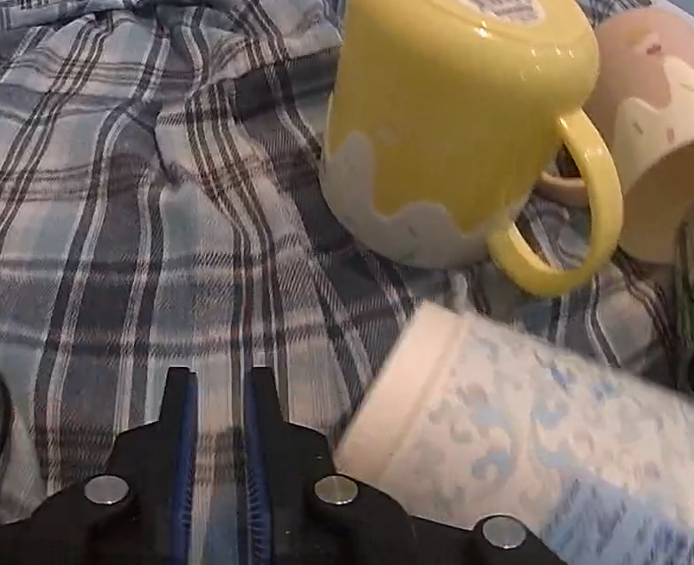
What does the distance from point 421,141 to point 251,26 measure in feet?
0.41

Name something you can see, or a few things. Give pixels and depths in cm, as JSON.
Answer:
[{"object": "plaid cloth", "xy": [87, 140], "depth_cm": 19.4}, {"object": "yellow mug", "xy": [460, 105], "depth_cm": 14.0}, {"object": "blue-patterned paper cup", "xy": [611, 497], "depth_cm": 9.7}]

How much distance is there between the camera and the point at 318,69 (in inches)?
8.49

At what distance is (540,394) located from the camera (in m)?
0.11

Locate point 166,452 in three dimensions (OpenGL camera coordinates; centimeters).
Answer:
(-3.0, -3.0, -8.6)

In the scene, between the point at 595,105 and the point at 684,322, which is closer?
the point at 684,322

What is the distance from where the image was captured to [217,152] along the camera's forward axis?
0.20 metres

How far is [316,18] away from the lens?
0.21 m

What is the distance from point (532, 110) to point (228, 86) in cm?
12.8

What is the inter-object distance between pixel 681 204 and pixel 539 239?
2.57 inches

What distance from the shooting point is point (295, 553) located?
7.1 centimetres

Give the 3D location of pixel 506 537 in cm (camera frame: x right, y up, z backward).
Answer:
(2.5, -3.7, -7.3)

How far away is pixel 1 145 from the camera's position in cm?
18.8

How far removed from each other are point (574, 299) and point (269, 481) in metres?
0.16

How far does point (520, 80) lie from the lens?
135 millimetres

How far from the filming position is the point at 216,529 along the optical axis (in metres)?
0.14

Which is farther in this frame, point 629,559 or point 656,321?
point 656,321

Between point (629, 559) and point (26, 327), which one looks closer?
point (629, 559)
